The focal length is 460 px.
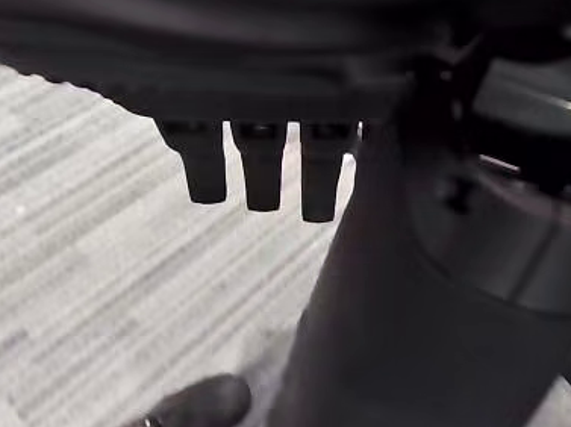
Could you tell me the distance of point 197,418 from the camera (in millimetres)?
544

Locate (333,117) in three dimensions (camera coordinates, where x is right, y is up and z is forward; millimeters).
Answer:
(7, 14, 67)

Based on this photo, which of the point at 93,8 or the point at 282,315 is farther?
the point at 282,315

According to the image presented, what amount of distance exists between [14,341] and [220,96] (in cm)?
59.9

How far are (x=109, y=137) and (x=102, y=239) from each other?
152mm

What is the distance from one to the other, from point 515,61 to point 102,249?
2.032 feet

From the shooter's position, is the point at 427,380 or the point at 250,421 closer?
the point at 427,380

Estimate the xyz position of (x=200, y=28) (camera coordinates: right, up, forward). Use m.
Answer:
(-0.009, 0.020, 0.051)

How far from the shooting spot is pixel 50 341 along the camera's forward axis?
0.56 meters

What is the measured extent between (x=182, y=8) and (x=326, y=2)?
0.59 inches

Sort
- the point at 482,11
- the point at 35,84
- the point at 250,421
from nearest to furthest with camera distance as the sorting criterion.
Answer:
the point at 482,11 → the point at 250,421 → the point at 35,84

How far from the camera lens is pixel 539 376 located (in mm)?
56

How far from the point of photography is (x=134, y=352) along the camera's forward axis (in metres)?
0.57

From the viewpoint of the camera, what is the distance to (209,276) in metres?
0.62

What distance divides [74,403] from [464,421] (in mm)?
580

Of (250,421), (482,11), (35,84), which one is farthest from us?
(35,84)

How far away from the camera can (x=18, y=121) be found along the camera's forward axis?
65.6 cm

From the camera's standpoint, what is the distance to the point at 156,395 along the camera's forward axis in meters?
0.56

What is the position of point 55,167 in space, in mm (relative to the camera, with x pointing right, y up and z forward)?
(-307, 61, 638)

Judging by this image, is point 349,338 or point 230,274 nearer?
point 349,338

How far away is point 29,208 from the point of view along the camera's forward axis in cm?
61.3

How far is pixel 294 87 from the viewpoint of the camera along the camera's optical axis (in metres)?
0.06

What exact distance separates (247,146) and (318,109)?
7.1cm
